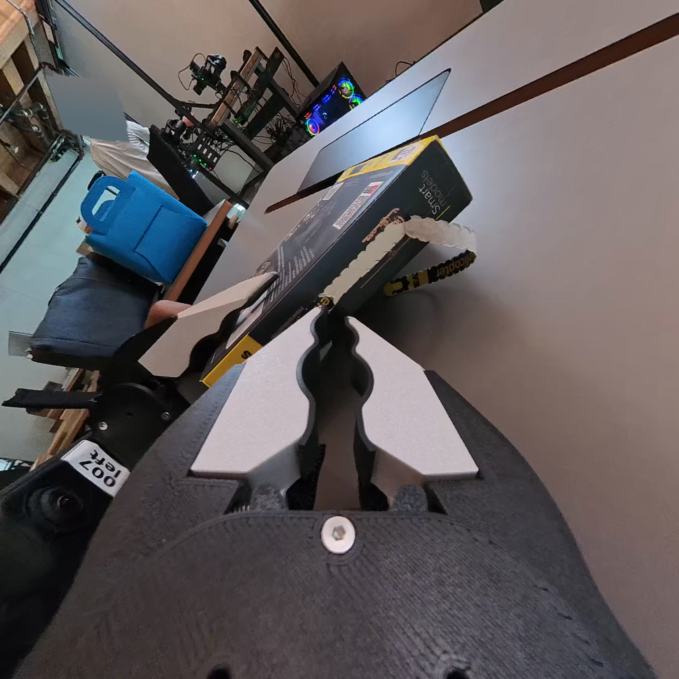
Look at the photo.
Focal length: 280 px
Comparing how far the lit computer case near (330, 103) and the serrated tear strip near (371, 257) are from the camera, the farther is the lit computer case.
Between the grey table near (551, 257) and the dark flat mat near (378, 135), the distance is 30.5 centimeters.
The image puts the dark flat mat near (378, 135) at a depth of 35.6 centimeters.
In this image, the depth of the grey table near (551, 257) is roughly 14.6 centimeters.
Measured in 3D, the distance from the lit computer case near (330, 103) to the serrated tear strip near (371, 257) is 260.7 centimeters.
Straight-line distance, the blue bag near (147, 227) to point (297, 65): 250.2 centimeters.
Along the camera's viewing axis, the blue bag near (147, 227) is 98.3 centimeters out.
